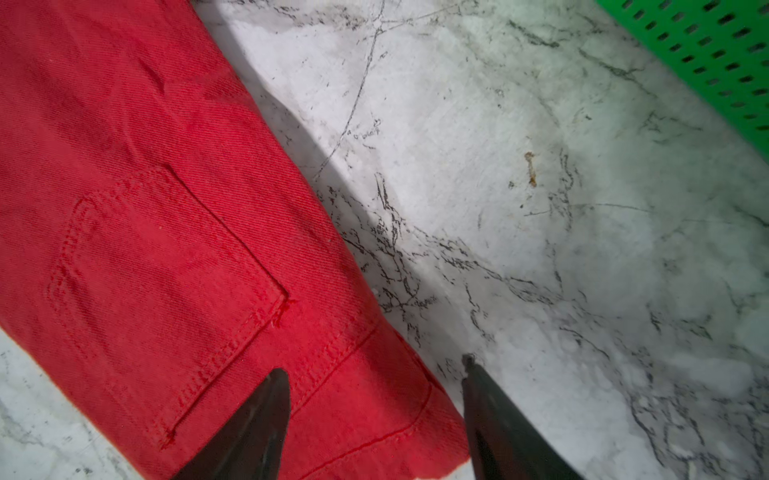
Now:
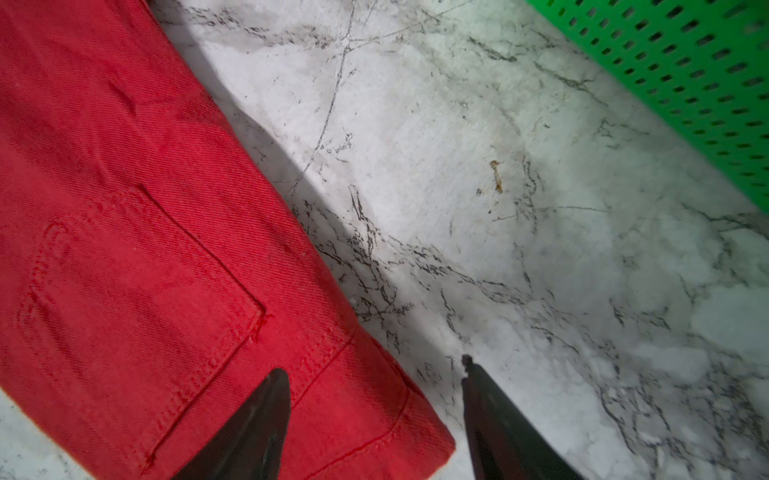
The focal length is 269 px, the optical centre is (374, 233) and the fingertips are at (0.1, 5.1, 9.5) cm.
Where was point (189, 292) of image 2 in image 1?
[212, 273]
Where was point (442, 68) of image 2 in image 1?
[478, 52]
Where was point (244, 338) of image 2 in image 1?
[265, 322]
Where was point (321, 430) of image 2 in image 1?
[341, 418]
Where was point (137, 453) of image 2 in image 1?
[158, 428]
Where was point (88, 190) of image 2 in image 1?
[116, 167]
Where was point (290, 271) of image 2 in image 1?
[314, 257]
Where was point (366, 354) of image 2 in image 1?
[389, 345]
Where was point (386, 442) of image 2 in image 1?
[407, 435]
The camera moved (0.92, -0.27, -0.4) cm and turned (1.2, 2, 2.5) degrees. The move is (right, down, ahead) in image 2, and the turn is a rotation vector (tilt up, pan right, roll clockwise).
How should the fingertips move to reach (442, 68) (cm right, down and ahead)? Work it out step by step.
In image 1: (478, 52)
Lens distortion: small, but non-square pixels can throw off triangulation
Depth ≈ 16.2 cm
Right of the camera ≈ 4.1 cm
Down from the camera ≈ -9.3 cm
From the fingertips = (right, down, depth) - fingertips = (4.1, -9.3, 16.2) - (0.1, 5.1, 9.5) = (4.0, -14.4, 6.7) cm
Between the fingers? no
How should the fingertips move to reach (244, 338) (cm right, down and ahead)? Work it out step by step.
In image 1: (265, 322)
Lens distortion: small
Without the rotation = (265, 322) rotated by (-1.2, -2, -2.5) degrees = (257, 335)
Parallax in x = 257 - 244 = 13 px
Pixels from centre = 257 - 374 = -117 px
Depth = (focal length × move right - pixels from centre × move ahead) / parallax = (269 × 0.92 - (-117) × (-0.4)) / 13 = (247.48 - 46.8) / 13 = 200.68 / 13 = 15.4 cm
Right of the camera ≈ -7.5 cm
Down from the camera ≈ 5.6 cm
From the fingertips = (right, down, depth) - fingertips = (-7.5, 5.6, 15.4) - (0.1, 5.1, 9.5) = (-7.6, 0.5, 5.9) cm
Between the fingers? no
